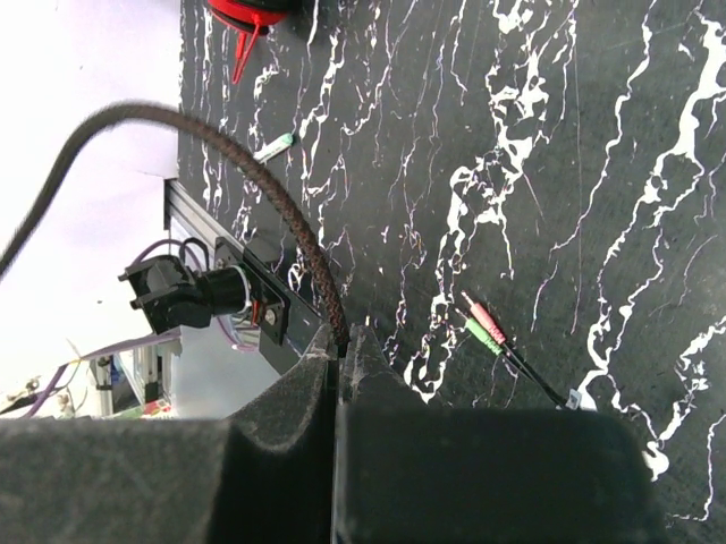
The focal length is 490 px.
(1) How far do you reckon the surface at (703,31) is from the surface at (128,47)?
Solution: 73.5 centimetres
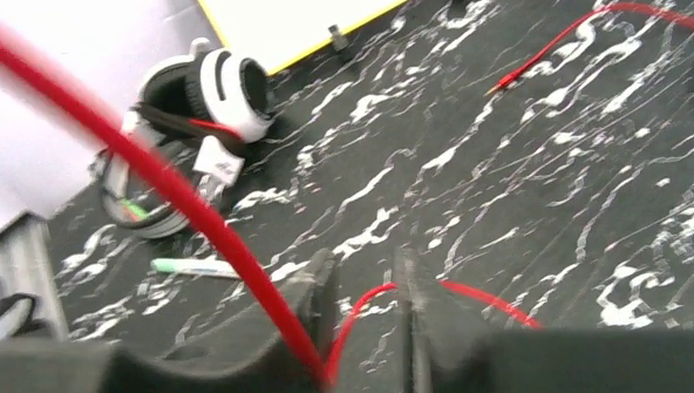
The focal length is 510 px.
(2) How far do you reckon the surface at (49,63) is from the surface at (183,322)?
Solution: 37.6 centimetres
